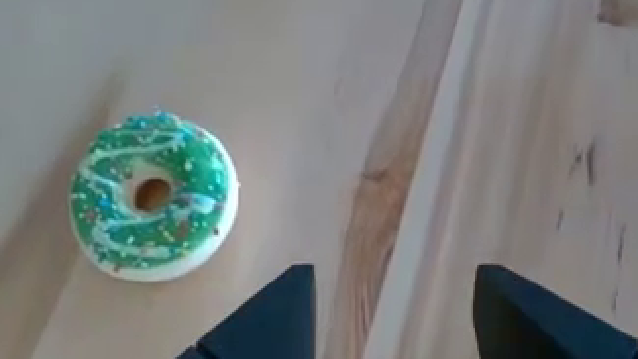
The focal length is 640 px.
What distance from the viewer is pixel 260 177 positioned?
0.652 ft

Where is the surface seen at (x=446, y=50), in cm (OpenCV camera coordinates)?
(4.2, -4.2, 20.5)

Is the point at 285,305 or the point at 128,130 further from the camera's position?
the point at 128,130

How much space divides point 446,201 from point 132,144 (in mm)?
94

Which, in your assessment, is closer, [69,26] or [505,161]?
[505,161]

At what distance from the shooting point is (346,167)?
0.644 ft

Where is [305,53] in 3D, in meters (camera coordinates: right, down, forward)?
(-0.004, -0.042, 0.211)

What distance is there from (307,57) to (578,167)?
0.09 m

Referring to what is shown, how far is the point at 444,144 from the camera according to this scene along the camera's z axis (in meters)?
0.20

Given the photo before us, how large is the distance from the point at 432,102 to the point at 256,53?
0.06m

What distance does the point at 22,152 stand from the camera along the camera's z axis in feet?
0.70

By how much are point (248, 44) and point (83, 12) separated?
0.206 ft

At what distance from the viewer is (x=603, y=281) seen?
6.88 inches

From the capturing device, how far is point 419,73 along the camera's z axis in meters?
0.20

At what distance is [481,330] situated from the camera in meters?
0.10

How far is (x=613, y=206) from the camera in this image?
0.595ft

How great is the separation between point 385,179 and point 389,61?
4.1 centimetres

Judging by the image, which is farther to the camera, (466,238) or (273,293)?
(466,238)

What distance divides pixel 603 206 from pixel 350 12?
0.335 feet

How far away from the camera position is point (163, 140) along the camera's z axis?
0.19 meters

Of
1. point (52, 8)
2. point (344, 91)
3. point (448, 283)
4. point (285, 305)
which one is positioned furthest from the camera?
point (52, 8)

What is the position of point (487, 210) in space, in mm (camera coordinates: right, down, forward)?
(50, 9, 186)

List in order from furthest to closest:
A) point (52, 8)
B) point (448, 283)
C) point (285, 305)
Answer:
point (52, 8)
point (448, 283)
point (285, 305)
